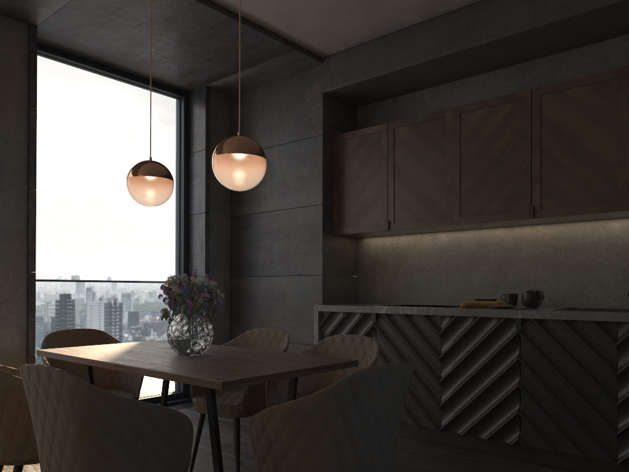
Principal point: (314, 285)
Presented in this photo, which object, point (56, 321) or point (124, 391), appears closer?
point (124, 391)

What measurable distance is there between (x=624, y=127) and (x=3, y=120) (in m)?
4.09

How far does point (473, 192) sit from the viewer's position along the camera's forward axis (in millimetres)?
3877

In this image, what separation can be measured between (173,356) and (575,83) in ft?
9.69

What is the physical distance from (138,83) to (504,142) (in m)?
3.23

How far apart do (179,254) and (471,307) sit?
9.34 feet

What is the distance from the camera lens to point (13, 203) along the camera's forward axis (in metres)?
3.87

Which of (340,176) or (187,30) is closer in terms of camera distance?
(187,30)

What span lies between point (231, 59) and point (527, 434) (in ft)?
12.0

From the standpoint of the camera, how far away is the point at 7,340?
3838mm

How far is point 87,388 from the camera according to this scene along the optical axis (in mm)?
1656

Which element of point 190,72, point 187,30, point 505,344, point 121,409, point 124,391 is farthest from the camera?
point 190,72

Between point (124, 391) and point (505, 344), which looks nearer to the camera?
point (124, 391)

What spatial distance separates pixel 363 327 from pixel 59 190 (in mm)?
2679

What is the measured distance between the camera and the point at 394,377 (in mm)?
1810

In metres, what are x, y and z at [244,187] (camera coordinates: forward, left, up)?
(2.35, 0.30, 0.43)

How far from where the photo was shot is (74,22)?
12.9 ft

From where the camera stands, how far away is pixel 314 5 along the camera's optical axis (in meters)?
3.77

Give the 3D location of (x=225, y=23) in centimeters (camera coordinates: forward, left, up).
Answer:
(393, 64, 190)

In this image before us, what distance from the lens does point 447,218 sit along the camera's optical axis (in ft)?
13.1

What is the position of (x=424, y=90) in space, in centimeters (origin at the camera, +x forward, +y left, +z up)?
(453, -92, 163)

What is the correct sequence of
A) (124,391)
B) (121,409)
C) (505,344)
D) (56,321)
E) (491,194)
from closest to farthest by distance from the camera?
(121,409) → (124,391) → (505,344) → (491,194) → (56,321)

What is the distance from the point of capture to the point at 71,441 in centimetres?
170
